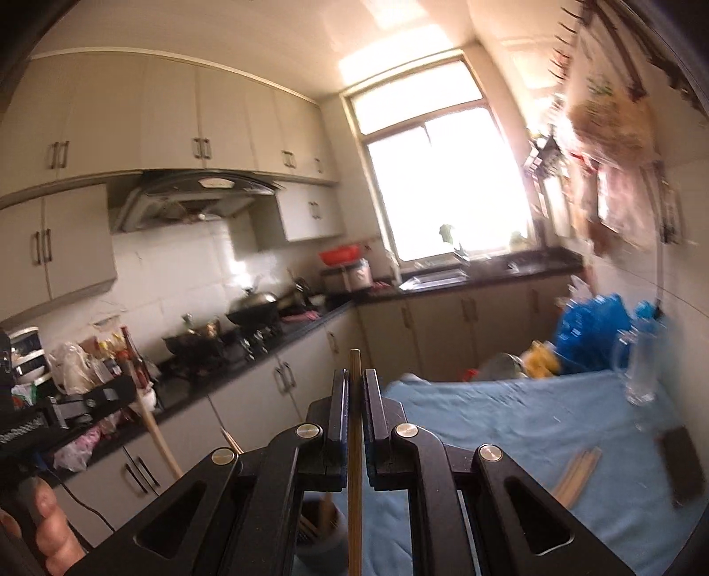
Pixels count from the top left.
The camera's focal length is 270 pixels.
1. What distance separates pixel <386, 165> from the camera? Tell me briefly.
In camera coordinates, pixel <386, 165> has a depth of 6.8 ft.
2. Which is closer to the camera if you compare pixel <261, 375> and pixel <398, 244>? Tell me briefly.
The nearer to the camera, of pixel <261, 375> and pixel <398, 244>, is pixel <261, 375>.
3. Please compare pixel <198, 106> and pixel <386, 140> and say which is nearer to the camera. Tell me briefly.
Of pixel <198, 106> and pixel <386, 140>, the camera is closer to pixel <198, 106>.
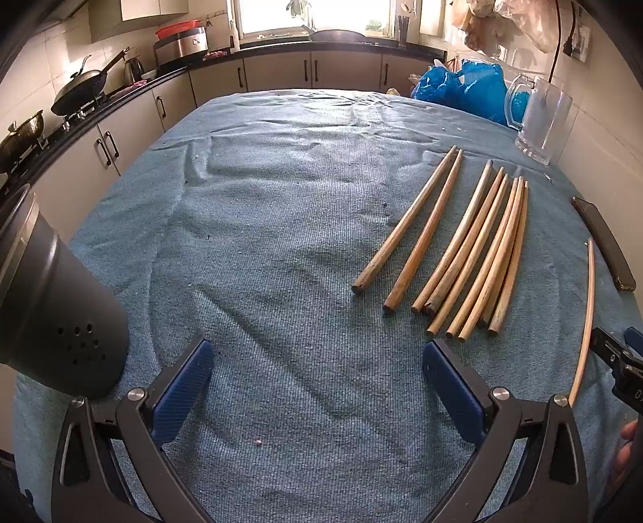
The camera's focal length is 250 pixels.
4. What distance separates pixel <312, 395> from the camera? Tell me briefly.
In camera coordinates, pixel <312, 395> has a depth of 0.3 ft.
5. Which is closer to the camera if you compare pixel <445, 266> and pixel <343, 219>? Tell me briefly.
The nearer to the camera, of pixel <445, 266> and pixel <343, 219>, is pixel <445, 266>.
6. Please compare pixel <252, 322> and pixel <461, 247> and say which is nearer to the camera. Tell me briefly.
Of pixel <252, 322> and pixel <461, 247>, the camera is closer to pixel <252, 322>.
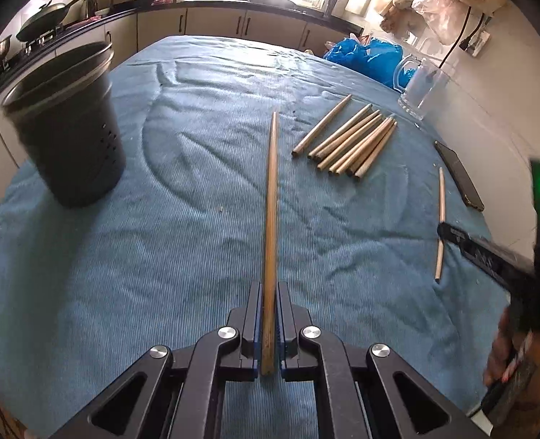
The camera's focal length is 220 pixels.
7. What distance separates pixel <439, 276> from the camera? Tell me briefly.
In camera coordinates, pixel <439, 276> has a depth of 0.6 ft.
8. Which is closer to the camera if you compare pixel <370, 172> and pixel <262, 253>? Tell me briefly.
The nearer to the camera, of pixel <370, 172> and pixel <262, 253>, is pixel <262, 253>.
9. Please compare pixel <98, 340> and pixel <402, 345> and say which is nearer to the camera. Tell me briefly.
Of pixel <98, 340> and pixel <402, 345>, the camera is closer to pixel <98, 340>.
